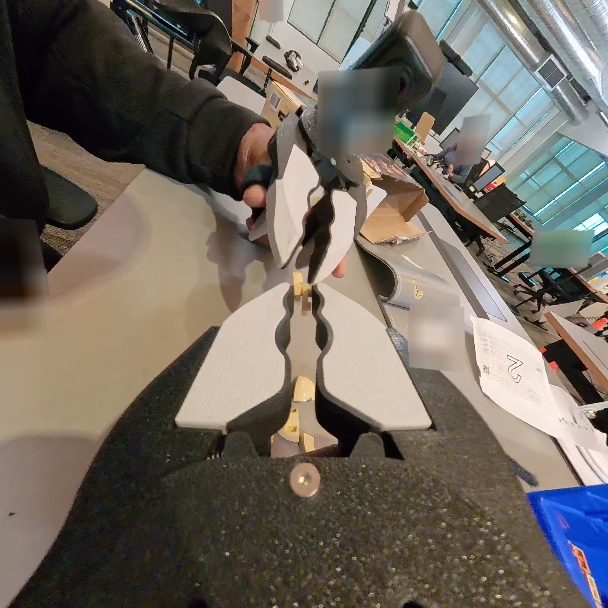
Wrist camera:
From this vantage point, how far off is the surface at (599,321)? Roughly 244.8 cm.
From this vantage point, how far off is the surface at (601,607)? Roughly 21.0 cm.
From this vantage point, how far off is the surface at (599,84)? Roughly 418.9 cm.
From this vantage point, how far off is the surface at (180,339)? Roughly 17.8 cm.
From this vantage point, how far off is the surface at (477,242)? Roughly 478.4 cm.
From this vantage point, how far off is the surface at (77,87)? Roughly 23.8 cm.
